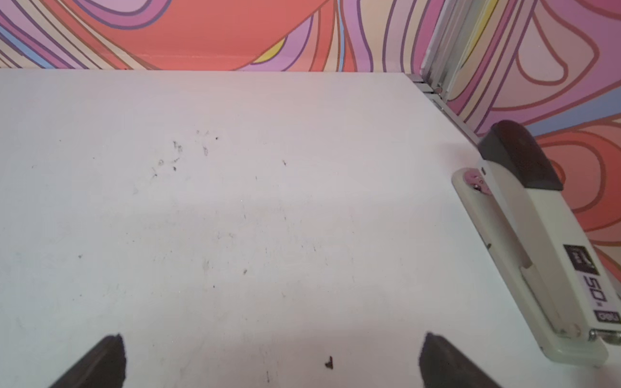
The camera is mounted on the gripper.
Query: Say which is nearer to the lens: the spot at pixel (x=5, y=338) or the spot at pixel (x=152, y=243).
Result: The spot at pixel (x=5, y=338).
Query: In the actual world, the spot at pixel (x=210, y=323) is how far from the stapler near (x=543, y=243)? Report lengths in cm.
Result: 20.6 cm.
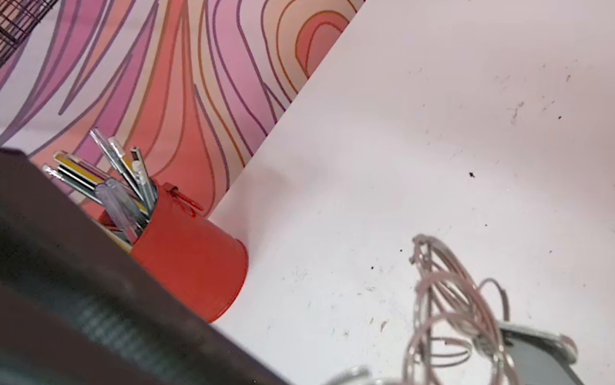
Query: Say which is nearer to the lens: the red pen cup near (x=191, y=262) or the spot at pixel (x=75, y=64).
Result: The red pen cup near (x=191, y=262).
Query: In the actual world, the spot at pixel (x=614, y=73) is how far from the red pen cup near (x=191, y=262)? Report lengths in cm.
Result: 40.0 cm.
